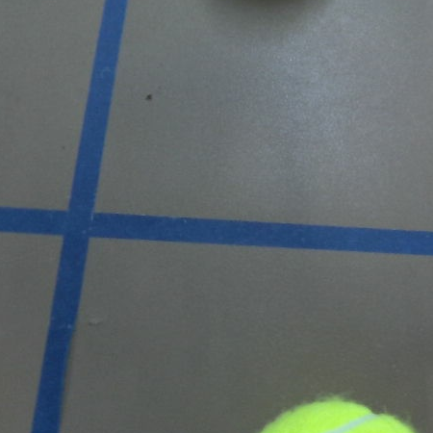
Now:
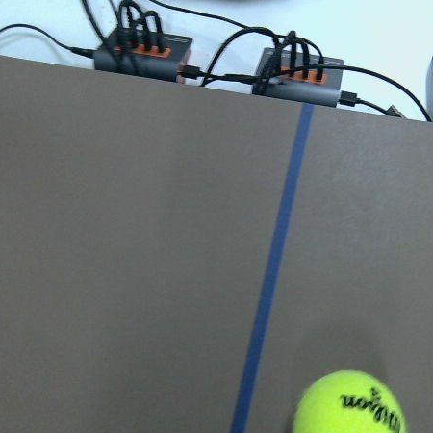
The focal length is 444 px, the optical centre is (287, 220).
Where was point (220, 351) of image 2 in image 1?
out of view
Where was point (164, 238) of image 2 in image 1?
out of view
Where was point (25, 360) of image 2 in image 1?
out of view
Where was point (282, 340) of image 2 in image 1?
out of view
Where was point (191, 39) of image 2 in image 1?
out of view
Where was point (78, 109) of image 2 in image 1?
out of view
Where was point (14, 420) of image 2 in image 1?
out of view
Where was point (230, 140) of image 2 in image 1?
out of view
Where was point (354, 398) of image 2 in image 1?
out of view
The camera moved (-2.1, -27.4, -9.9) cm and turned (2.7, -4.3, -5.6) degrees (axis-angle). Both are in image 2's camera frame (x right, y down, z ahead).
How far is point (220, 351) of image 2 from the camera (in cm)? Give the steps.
Same point in image 1: out of view, so can't triangulate
Depth ≈ 33.1 cm
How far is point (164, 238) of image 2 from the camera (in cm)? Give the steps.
Same point in image 1: out of view, so can't triangulate
Depth ≈ 35.3 cm
